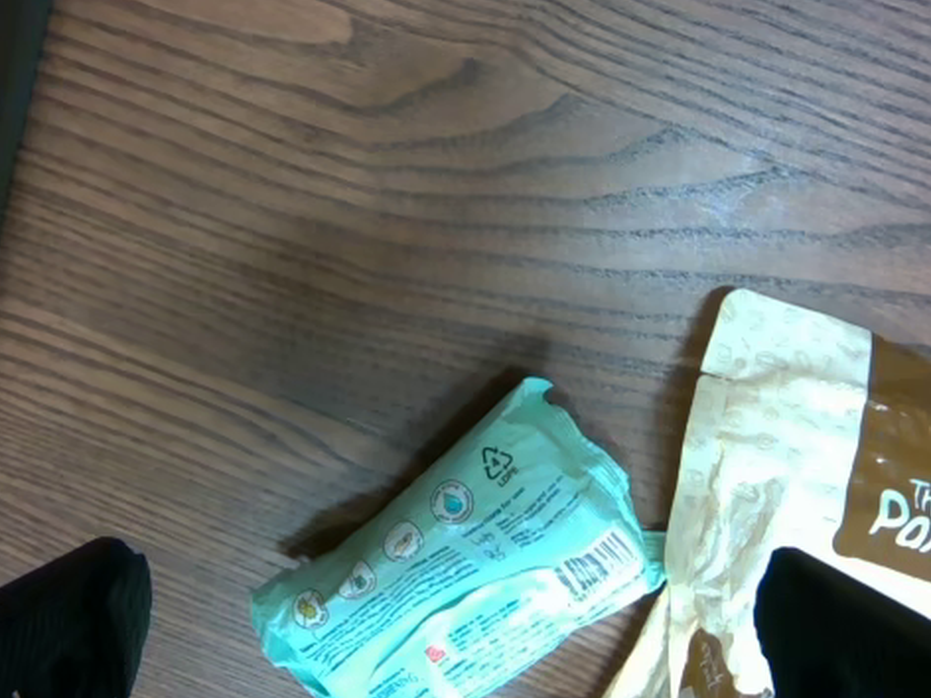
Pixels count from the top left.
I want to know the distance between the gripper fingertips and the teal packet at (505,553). From the end effector fingertips to the teal packet at (505,553) it is 4.0 inches.
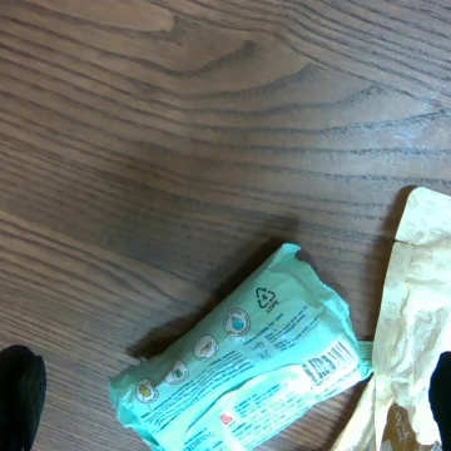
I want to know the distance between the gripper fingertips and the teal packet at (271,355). From the end effector fingertips to the teal packet at (271,355) it is 4.0 inches.
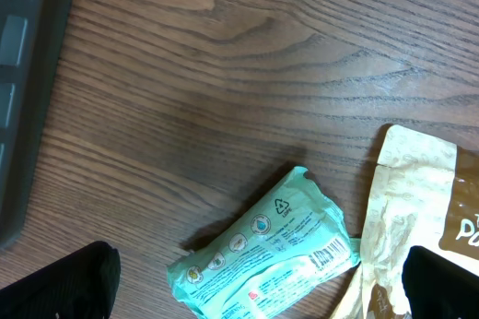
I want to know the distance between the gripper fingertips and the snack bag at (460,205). From the end effector fingertips to the snack bag at (460,205) it is 5.5 inches.
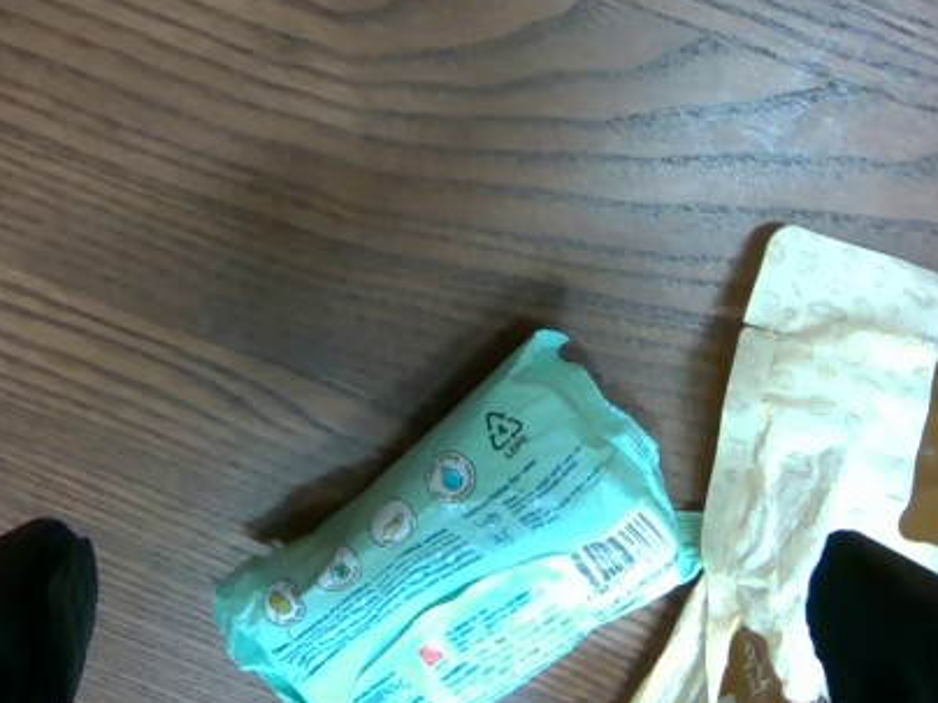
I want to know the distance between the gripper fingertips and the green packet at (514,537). From the end effector fingertips to the green packet at (514,537) it is 4.1 inches.
